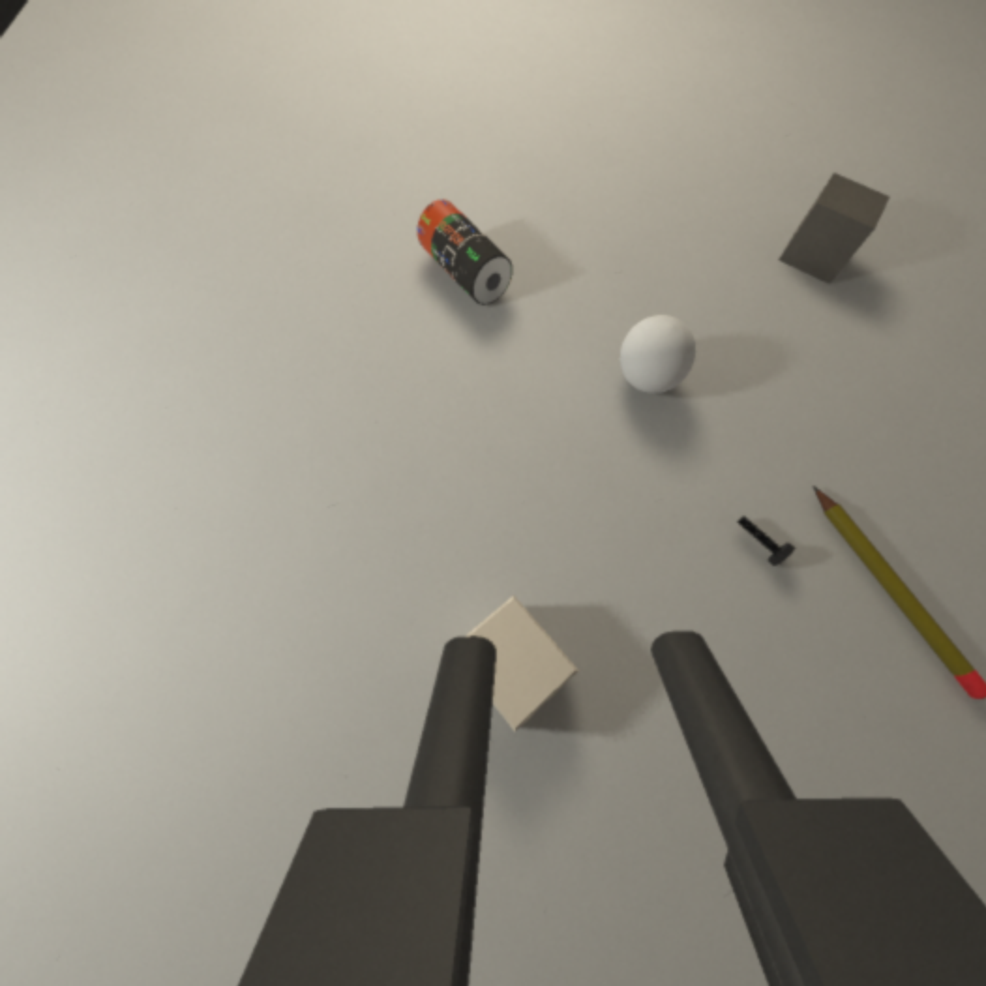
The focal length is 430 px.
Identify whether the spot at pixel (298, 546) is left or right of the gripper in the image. left
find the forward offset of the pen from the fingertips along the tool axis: 4.1 inches
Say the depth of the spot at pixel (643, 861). 7.1 inches
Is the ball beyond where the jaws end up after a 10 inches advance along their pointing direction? no
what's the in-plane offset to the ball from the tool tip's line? right by 2.4 inches, up by 2.4 inches
